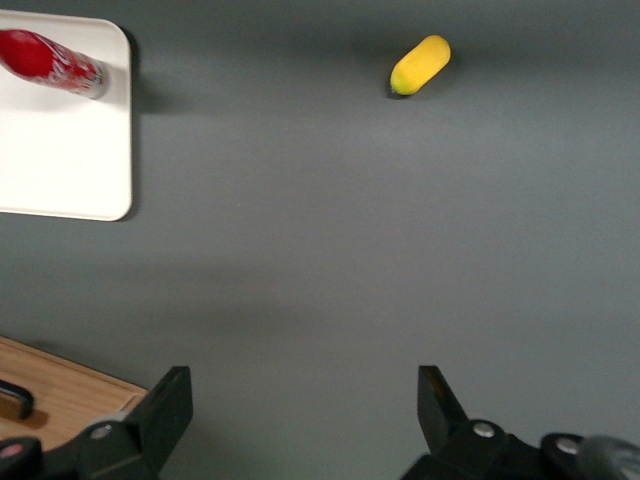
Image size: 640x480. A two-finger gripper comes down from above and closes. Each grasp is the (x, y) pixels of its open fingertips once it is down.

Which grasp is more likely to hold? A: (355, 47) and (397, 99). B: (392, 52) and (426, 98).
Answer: B

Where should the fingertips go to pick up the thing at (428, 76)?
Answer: [[401, 49], [432, 86]]

